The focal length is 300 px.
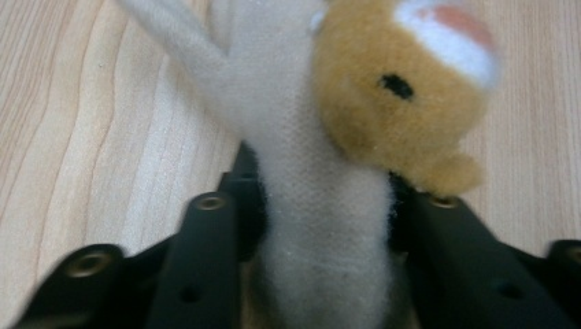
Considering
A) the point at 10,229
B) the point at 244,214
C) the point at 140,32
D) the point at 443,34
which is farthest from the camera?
the point at 140,32

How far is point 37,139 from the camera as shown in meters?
0.114

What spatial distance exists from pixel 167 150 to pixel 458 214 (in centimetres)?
9.8

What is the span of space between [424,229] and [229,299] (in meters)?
0.044

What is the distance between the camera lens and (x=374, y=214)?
0.239ft

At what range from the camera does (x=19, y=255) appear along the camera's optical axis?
103mm

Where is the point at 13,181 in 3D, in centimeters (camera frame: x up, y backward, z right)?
(-0.6, -11.0, -10.3)

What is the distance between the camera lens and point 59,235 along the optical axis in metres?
0.105

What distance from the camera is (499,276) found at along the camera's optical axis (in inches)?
2.00

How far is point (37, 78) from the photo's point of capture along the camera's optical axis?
0.396ft

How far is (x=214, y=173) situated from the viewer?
11.1 cm

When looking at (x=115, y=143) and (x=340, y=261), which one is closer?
(x=340, y=261)

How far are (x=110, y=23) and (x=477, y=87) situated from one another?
0.141 m

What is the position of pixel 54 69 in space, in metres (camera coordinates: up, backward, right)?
(0.039, -0.122, -0.098)

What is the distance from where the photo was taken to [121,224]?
0.106 m

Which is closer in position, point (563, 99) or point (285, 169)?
point (285, 169)

